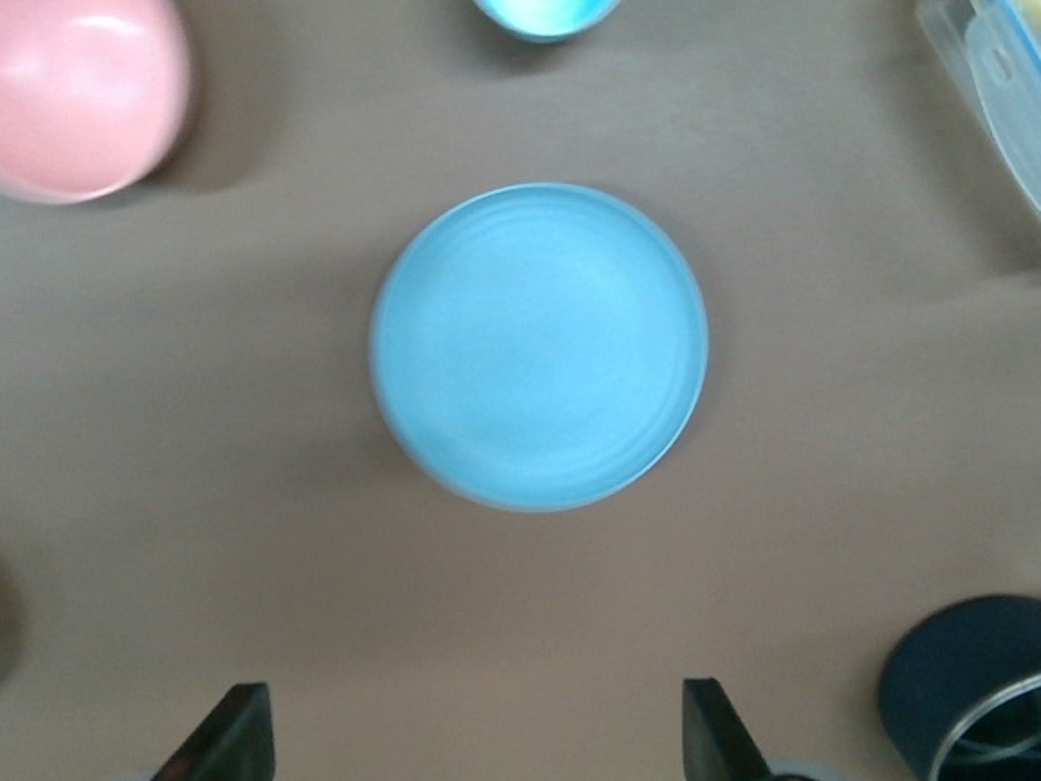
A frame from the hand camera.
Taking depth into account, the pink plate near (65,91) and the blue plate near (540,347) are 30.7 centimeters apart.
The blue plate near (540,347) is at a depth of 44.4 centimeters.
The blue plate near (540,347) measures 21.1 centimeters across.
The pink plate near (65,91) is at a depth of 38.9 centimeters.
